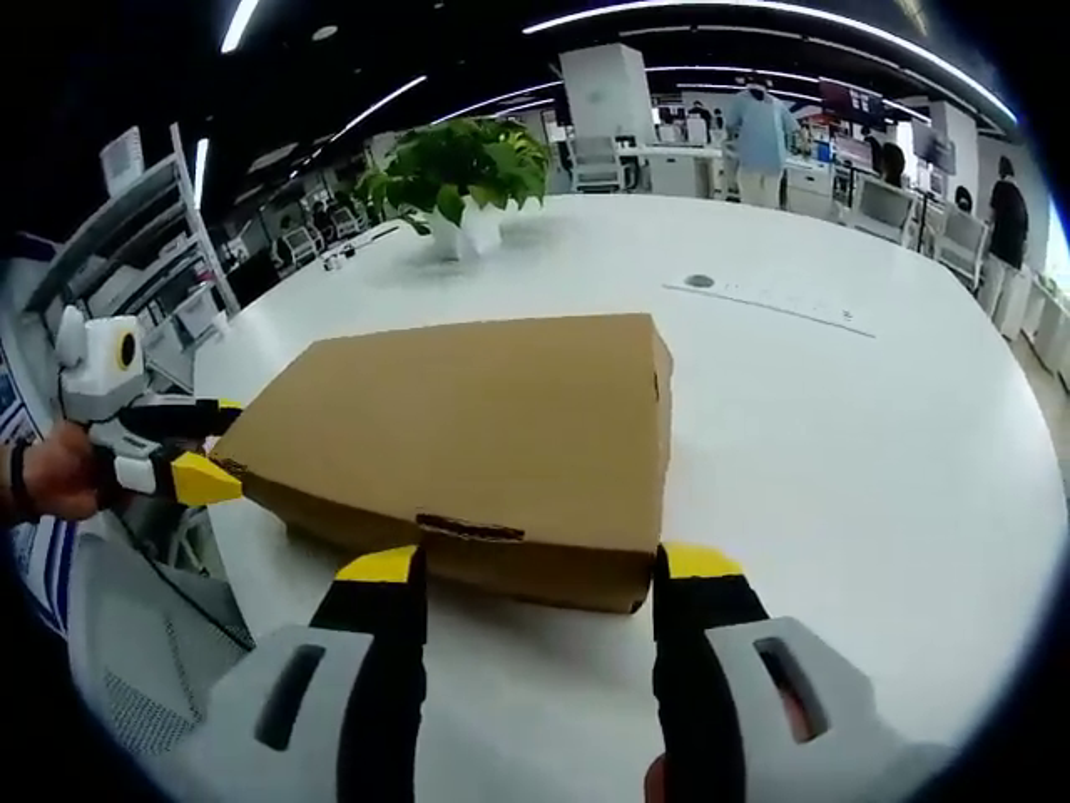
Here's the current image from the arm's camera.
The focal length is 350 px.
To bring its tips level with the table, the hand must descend 7.6 cm.
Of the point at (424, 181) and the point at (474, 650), the point at (424, 181) is higher.
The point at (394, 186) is 19.2 cm above the table.
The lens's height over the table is 20.2 cm.
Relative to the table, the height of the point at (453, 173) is 17.9 cm.
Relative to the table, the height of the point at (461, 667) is 0.0 cm.
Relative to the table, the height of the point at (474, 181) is 15.3 cm.
